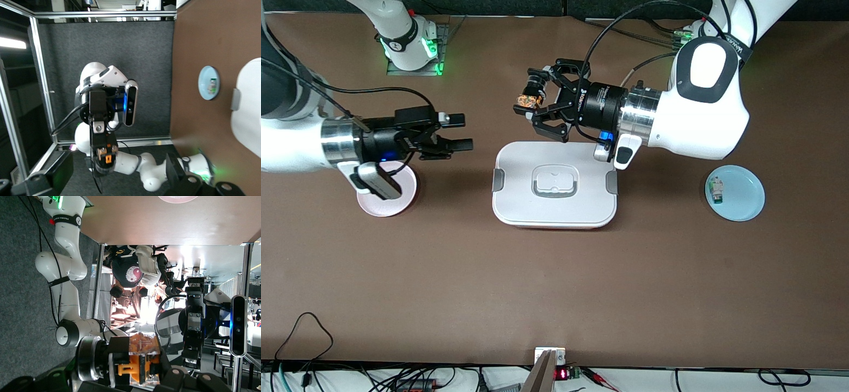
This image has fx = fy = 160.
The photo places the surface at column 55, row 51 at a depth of 1.44 meters.
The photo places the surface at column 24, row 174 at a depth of 1.04 meters.
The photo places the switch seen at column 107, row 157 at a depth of 0.26 meters.
